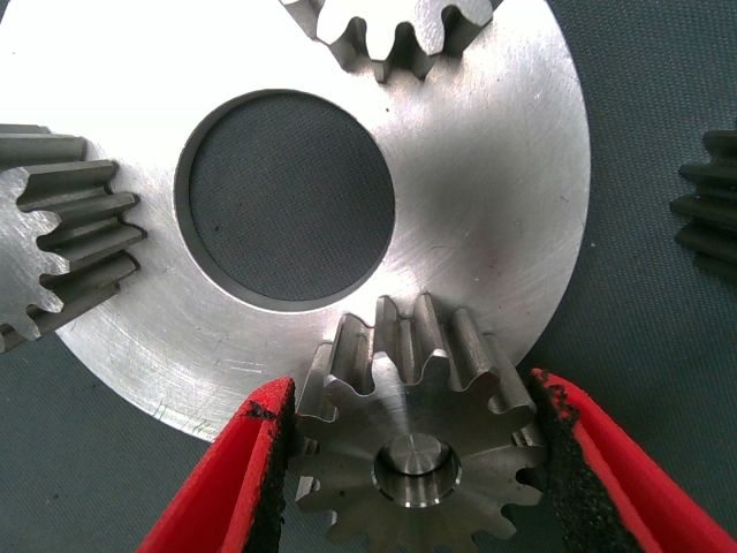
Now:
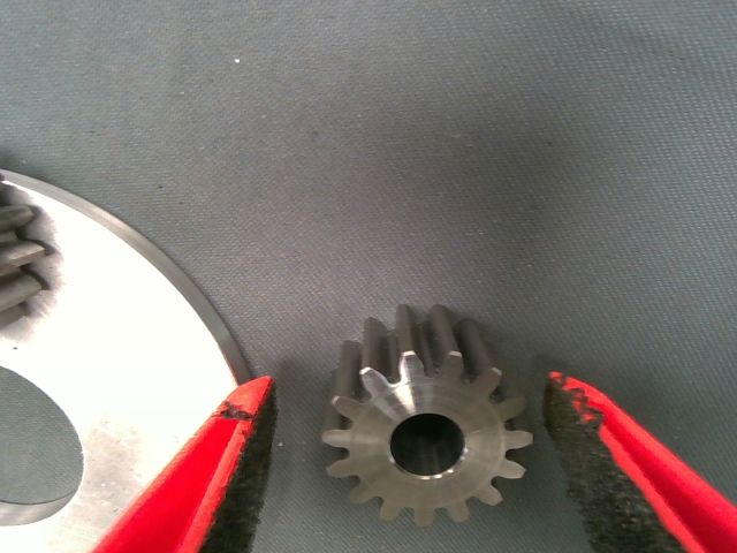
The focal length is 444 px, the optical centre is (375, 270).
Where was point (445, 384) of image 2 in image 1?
moved
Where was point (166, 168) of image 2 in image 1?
out of view
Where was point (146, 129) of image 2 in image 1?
out of view
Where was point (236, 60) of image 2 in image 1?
out of view
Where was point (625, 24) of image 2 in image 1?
out of view
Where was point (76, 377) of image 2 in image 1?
[424, 102]
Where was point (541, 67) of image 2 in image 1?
out of view
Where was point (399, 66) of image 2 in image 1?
out of view
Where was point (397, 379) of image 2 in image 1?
moved
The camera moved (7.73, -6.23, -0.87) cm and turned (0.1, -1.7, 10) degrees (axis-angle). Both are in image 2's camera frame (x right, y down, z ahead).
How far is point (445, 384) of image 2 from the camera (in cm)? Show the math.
In image 1: it moved, so can't triangulate
Depth by eye ≈ 8.1 cm
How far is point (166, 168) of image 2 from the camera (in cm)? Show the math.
In image 1: out of view, so can't triangulate
Depth by eye ≈ 9.7 cm
